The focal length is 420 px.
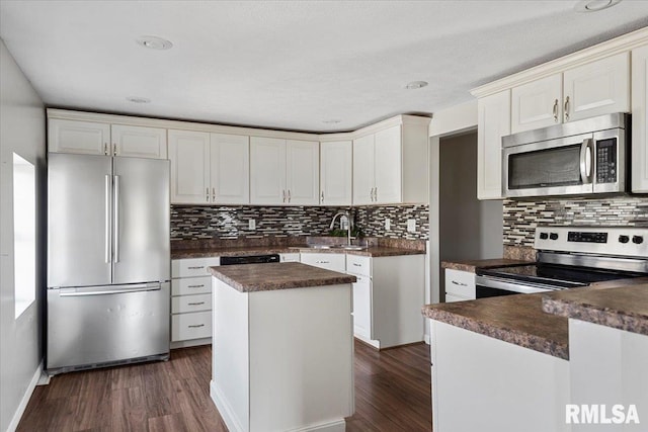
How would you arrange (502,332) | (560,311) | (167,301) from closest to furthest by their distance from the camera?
(560,311) < (502,332) < (167,301)

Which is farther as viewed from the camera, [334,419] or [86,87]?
[86,87]

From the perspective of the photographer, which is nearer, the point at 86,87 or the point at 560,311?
the point at 560,311

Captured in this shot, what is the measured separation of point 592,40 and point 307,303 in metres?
2.18

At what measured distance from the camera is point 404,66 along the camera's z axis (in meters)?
2.79

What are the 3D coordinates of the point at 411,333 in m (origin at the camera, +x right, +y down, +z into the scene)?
(0.84, 1.13, 4.07)

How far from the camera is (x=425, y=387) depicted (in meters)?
3.02

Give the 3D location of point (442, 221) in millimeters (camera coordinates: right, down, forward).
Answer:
(1331, 57, 4746)

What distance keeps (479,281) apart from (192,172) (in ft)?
9.47

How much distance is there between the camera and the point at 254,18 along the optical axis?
82.4 inches

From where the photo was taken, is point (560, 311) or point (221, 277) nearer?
point (560, 311)

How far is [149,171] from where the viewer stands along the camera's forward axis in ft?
11.7

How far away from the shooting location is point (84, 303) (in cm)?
336

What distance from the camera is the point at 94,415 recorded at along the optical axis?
2.64m

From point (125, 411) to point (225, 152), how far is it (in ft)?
8.49

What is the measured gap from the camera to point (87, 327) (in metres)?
3.38

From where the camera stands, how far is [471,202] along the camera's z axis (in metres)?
4.90

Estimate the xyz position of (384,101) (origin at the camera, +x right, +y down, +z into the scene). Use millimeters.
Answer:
(517, -983, 3643)

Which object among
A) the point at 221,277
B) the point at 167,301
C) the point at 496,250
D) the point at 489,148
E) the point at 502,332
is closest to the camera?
the point at 502,332

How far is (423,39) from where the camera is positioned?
2.37 metres

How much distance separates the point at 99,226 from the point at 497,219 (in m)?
4.00

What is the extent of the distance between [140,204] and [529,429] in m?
3.24

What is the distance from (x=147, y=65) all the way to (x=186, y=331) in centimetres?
237
